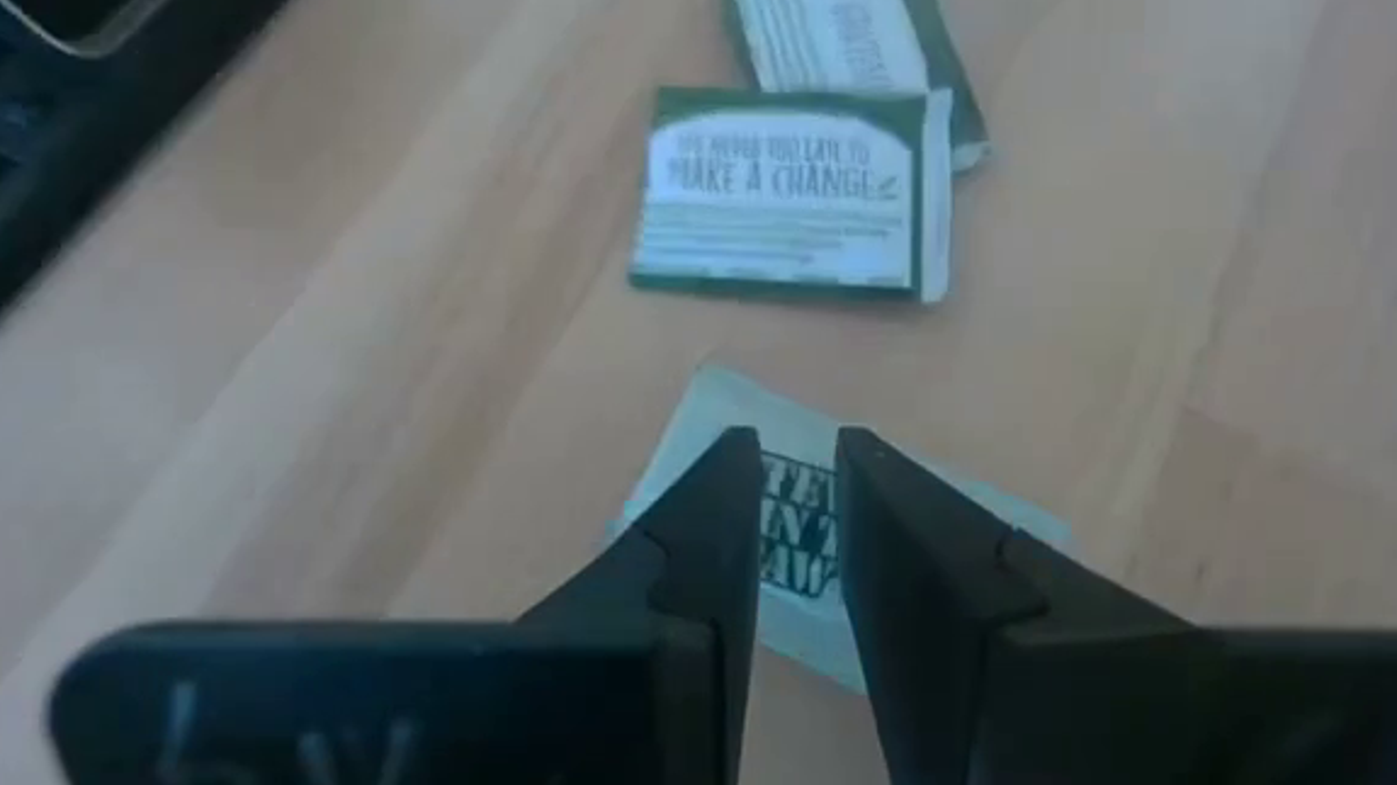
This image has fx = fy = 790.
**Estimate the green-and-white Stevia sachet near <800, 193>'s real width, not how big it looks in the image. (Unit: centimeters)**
Probably around 5.1 cm.

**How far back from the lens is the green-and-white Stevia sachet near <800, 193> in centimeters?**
Somewhere near 13.3 cm.

